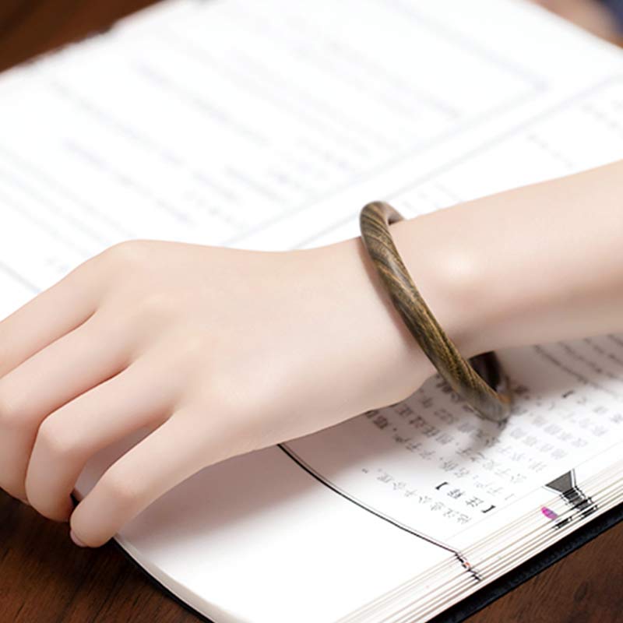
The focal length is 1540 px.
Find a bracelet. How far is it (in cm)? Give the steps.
Position in the image: (427, 327)
Opposite edges: (360, 215), (500, 422)
Span in the image = √((500 - 360)² + (422 - 215)²) = 250 px
Real span ≈ 7.0 cm
Distance = focal length × real span / span in the image = 1540 × 7.0 / 250 = 43.1 cm
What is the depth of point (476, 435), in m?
0.452
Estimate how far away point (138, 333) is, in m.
0.431
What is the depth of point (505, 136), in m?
0.559
